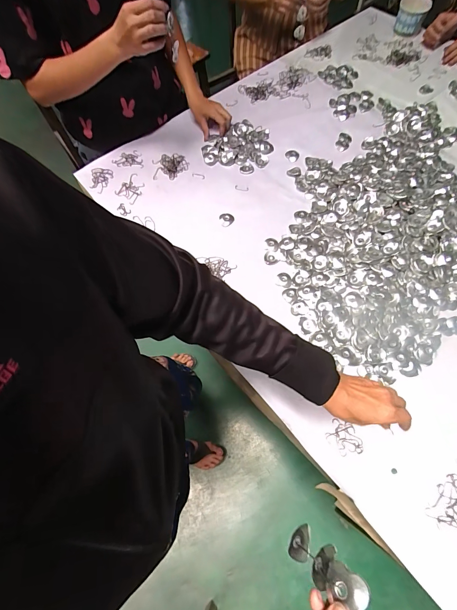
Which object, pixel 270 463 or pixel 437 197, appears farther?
pixel 270 463

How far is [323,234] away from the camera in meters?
0.684

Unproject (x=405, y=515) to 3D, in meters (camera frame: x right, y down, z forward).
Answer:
(0.273, 0.324, 0.461)

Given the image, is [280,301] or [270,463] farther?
[270,463]

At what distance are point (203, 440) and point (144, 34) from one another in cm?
121.8

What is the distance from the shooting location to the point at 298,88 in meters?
0.927

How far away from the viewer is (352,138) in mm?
816

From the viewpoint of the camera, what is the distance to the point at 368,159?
0.771 metres

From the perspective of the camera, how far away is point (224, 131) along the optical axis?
2.680 ft

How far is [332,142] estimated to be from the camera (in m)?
0.808

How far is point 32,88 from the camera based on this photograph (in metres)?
0.633

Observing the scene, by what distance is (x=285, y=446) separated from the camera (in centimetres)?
118.4

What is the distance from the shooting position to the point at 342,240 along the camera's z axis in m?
0.668

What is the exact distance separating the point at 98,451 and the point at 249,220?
0.608 metres

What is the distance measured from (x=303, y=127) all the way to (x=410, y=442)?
80.9 cm

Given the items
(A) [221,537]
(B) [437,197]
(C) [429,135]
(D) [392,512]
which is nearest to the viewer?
(D) [392,512]

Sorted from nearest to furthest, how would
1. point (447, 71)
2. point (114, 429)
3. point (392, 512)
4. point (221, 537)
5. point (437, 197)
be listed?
point (114, 429) < point (392, 512) < point (437, 197) < point (447, 71) < point (221, 537)

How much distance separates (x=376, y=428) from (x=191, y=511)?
0.917 metres

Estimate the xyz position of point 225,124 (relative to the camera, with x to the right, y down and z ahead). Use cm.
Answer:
(-0.9, -48.8, 80.8)

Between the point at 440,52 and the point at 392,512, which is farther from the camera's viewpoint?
the point at 440,52

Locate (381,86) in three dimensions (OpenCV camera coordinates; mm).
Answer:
(459, -657, 901)

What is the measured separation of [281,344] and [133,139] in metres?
0.754

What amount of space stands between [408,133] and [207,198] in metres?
0.582
